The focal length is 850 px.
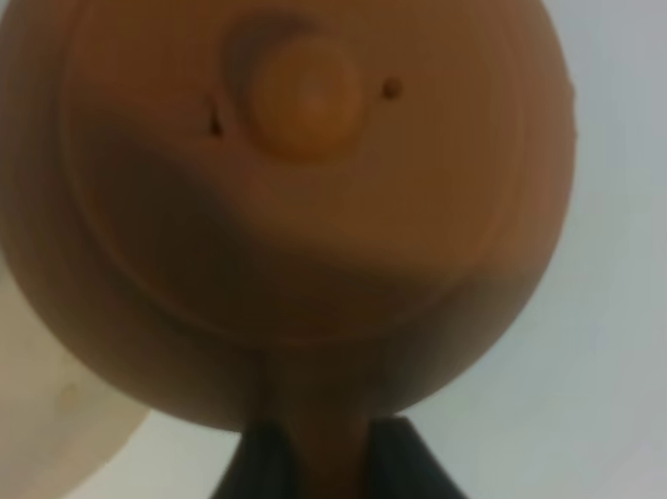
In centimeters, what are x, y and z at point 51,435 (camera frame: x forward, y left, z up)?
(24.4, 8.1, -5.4)

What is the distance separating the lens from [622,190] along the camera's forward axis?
15.25 inches

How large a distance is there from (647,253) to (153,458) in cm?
23.8

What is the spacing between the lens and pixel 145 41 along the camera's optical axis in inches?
5.08

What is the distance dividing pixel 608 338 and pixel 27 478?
11.25 inches

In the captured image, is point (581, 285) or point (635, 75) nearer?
point (635, 75)

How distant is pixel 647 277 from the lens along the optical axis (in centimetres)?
40.5

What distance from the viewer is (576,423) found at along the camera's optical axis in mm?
452

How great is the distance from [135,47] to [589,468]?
405 millimetres

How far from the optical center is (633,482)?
46.9cm

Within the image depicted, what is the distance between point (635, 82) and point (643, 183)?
4.6cm

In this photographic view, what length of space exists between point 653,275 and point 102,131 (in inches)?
13.08

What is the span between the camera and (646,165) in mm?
378

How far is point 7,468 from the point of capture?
231 millimetres

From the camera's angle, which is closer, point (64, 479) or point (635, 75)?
point (64, 479)

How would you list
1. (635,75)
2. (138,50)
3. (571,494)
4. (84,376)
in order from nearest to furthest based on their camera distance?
1. (138,50)
2. (84,376)
3. (635,75)
4. (571,494)

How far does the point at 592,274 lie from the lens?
1.346 ft

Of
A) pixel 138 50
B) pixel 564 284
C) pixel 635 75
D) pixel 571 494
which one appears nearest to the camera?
pixel 138 50

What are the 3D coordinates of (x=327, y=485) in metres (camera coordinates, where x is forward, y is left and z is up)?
(0.105, 0.001, -0.029)

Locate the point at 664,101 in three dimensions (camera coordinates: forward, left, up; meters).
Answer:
(0.362, -0.135, 0.061)

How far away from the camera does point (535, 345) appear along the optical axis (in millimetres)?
434

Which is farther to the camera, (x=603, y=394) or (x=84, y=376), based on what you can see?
(x=603, y=394)

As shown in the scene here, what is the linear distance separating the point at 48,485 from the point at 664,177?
278mm
